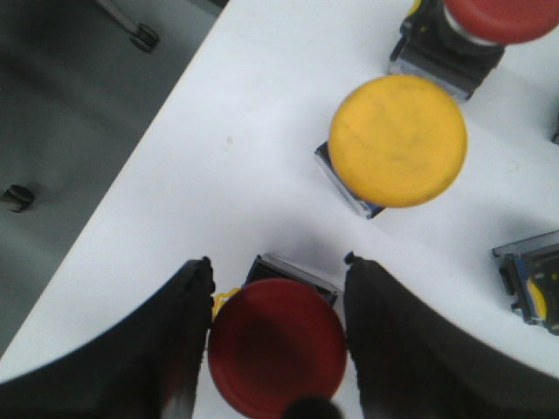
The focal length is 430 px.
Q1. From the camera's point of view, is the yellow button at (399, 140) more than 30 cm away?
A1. No

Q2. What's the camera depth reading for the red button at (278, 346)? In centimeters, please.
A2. 11.3

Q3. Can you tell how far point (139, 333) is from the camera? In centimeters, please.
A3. 8.0

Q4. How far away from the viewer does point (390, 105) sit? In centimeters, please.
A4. 11.9

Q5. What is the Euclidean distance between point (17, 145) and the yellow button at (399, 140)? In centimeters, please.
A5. 105.7

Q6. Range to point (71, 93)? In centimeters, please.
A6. 96.9

